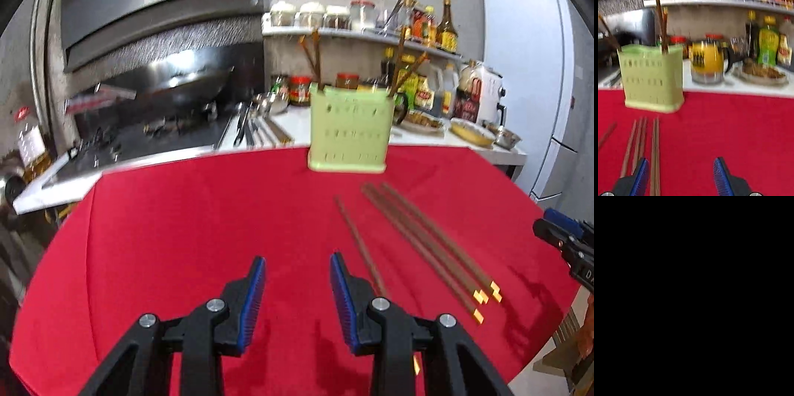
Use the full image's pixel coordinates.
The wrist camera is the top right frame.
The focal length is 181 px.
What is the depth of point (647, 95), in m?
0.40
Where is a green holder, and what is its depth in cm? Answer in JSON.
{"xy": [652, 80], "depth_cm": 37.6}
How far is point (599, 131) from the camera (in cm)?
34.1
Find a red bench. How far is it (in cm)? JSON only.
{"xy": [751, 151], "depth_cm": 28.0}
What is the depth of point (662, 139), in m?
0.32
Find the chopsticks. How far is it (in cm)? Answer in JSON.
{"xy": [654, 175], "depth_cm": 24.2}
